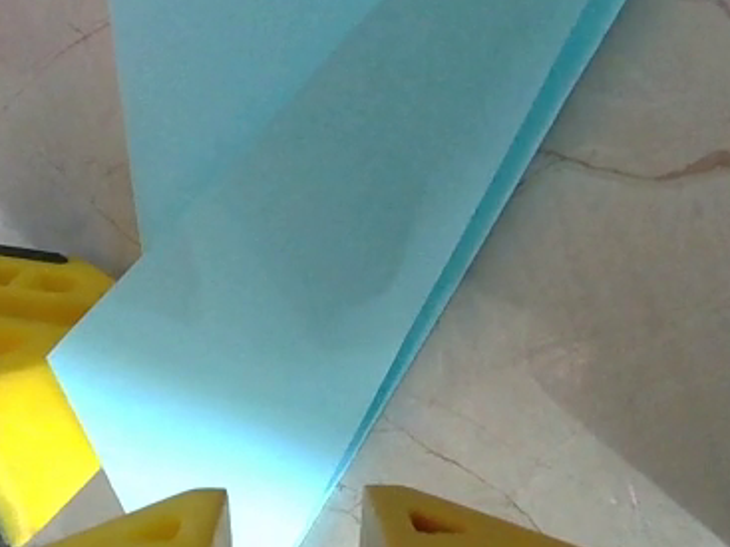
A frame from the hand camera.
Operator: Which is nearer to the camera, would you say: point (70, 295) or point (370, 448)?
Robot: Point (370, 448).
Operator: Which is nearer to the camera, would you say: point (209, 396) or point (398, 528)?
Robot: Point (398, 528).
Operator: Which is nearer to the camera, would you say: point (347, 269) or point (74, 313)?
Robot: Point (347, 269).
Operator: What distance is point (122, 164) from the camera at?
Robot: 16.2 cm.
